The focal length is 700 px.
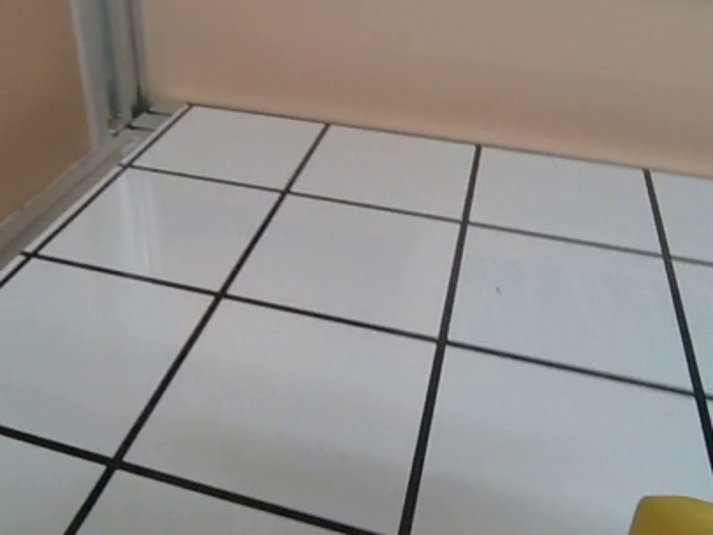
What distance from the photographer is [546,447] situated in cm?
25.4

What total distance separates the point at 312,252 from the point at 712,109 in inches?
10.91

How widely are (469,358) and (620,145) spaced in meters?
0.25

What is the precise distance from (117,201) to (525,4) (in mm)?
275

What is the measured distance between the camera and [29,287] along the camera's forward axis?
0.30 metres

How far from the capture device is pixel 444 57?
0.47 meters

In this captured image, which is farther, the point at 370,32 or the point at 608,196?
the point at 370,32

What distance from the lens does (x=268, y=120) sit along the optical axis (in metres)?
0.47

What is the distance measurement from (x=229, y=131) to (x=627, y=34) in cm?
25.1

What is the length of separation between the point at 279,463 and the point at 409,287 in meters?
0.12

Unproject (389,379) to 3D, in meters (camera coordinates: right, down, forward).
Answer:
(0.013, 0.044, 0.275)

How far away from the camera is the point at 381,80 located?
48.7cm

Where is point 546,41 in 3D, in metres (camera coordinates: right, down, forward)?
(0.118, -0.141, 0.452)

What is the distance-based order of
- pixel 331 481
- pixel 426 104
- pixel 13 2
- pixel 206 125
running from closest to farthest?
pixel 331 481 < pixel 13 2 < pixel 206 125 < pixel 426 104

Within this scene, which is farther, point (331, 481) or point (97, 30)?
point (97, 30)

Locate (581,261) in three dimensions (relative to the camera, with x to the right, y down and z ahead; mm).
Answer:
(109, -3, 355)

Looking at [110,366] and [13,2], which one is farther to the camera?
[13,2]

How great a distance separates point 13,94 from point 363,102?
0.23 m

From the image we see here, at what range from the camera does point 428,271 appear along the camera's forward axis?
0.34 meters

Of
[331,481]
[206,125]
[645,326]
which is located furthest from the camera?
[206,125]

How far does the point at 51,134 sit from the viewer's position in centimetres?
44.8

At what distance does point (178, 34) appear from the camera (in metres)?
0.50

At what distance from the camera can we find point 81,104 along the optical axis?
48.4 cm
